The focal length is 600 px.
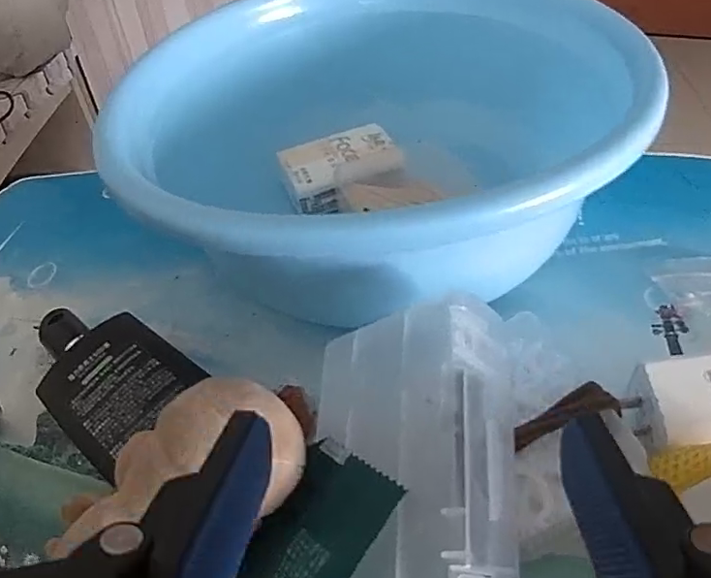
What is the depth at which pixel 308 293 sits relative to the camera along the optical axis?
228 millimetres

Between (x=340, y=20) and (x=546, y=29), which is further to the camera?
(x=340, y=20)

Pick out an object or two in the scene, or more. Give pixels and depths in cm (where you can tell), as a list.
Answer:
- white charger block (700, 398): 18.4 cm
- light blue basin (386, 155): 29.3 cm
- clear plastic case (424, 485)
- green packet (298, 567): 15.1 cm

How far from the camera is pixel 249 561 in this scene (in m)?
0.165

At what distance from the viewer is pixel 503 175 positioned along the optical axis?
30.8 centimetres

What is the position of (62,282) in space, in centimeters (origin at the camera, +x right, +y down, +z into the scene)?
(-16.9, -0.2, 31.3)

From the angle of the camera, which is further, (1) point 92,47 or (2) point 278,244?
(1) point 92,47

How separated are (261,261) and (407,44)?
0.190 metres

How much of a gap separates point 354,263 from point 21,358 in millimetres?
198

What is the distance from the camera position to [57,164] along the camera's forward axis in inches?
43.68

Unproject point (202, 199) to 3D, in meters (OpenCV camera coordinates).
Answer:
(-0.073, -0.042, 0.274)

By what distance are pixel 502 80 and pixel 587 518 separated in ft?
0.903

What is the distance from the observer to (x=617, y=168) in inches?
6.81

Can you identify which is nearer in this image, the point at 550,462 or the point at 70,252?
the point at 550,462

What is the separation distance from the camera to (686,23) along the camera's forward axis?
1458 millimetres

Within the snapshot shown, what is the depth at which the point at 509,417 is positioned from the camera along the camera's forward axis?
16.6 centimetres

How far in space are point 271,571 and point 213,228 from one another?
0.334 ft

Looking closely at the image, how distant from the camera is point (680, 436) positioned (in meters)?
0.175
